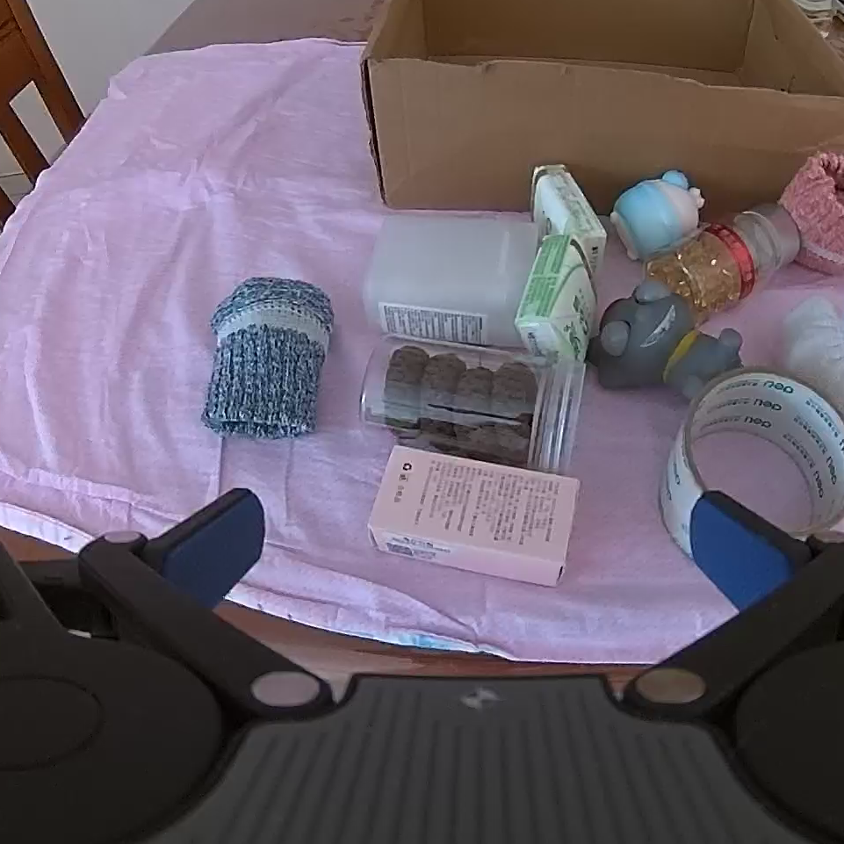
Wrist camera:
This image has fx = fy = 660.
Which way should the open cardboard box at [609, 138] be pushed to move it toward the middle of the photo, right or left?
left
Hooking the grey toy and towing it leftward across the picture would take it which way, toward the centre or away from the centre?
toward the centre
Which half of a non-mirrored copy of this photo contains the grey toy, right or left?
right
